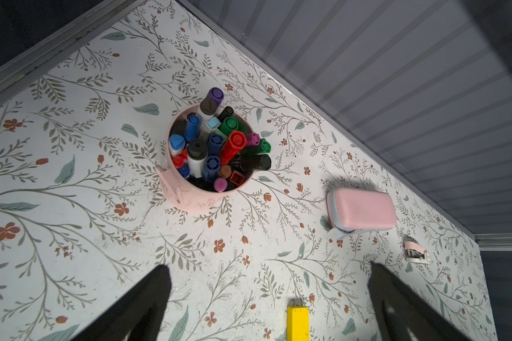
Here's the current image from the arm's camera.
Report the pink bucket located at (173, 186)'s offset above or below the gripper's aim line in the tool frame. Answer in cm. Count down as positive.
2

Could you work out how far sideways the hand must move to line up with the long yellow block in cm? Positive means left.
-4

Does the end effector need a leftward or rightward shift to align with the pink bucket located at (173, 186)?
left

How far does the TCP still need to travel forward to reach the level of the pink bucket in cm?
10

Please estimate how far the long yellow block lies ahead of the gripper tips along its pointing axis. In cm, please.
10

